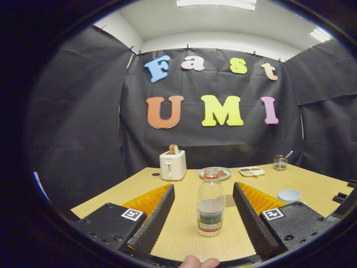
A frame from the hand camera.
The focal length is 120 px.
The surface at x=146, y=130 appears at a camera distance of 96.7 centimetres.
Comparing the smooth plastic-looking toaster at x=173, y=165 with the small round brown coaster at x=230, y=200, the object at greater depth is the smooth plastic-looking toaster.
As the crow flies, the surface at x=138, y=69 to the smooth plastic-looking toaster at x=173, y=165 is 112.9 centimetres.
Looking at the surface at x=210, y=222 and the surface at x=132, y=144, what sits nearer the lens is the surface at x=210, y=222.
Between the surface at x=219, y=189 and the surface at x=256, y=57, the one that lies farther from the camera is the surface at x=256, y=57.
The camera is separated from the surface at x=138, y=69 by 105.9 centimetres.
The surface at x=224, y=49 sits 100.0 centimetres from the camera.
